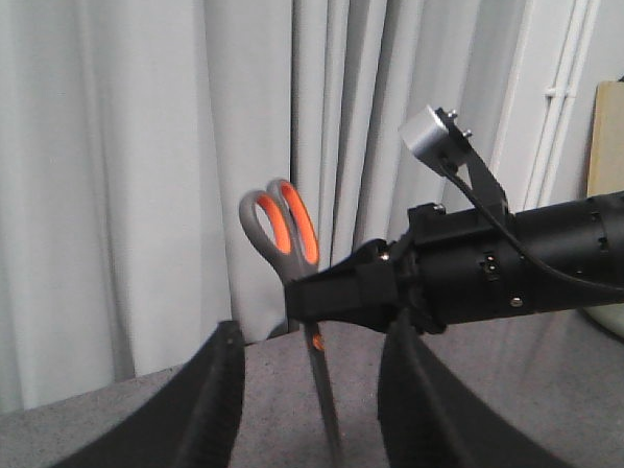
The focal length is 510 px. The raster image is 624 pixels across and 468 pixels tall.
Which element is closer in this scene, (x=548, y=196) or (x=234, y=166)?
(x=234, y=166)

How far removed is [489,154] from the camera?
87.0cm

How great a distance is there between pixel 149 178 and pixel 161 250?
0.081m

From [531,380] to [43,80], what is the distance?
65.3 centimetres

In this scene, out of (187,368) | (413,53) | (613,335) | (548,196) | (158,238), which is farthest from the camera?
(548,196)

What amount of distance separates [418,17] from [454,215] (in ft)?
1.575

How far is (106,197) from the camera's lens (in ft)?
1.769

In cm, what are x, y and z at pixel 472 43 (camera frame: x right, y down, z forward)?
(23.3, -27.7, 73.9)

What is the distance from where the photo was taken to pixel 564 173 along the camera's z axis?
3.278ft

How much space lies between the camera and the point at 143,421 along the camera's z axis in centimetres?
7.4

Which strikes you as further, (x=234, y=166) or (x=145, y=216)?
(x=234, y=166)

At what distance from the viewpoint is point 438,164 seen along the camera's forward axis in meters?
0.274

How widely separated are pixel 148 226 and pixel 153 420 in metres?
0.496

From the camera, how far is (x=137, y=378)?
0.606 meters

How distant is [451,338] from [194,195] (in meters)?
0.432

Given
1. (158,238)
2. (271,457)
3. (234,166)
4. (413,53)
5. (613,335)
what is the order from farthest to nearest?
(613,335) > (413,53) > (234,166) > (158,238) > (271,457)

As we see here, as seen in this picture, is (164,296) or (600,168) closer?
(164,296)

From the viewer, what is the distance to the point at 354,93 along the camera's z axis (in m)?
0.677

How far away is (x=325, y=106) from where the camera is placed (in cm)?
64.7

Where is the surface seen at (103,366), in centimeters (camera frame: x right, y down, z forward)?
(-22.7, 14.4, 57.6)

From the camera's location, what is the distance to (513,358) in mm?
725

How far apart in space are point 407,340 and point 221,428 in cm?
3.8

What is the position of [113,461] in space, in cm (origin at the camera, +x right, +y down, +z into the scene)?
(-2.4, 2.7, 6.4)
